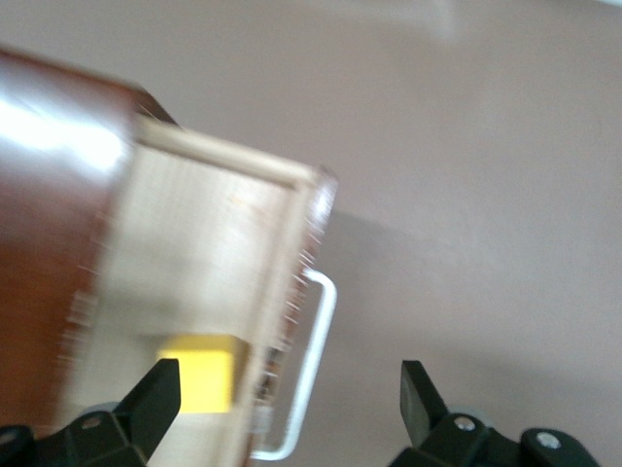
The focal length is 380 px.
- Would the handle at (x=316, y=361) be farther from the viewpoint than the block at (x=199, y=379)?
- Yes.
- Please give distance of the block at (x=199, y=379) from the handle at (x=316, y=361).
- 8.2 in.
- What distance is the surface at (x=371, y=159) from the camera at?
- 18.8 in.
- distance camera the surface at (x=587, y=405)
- 19.8 in.
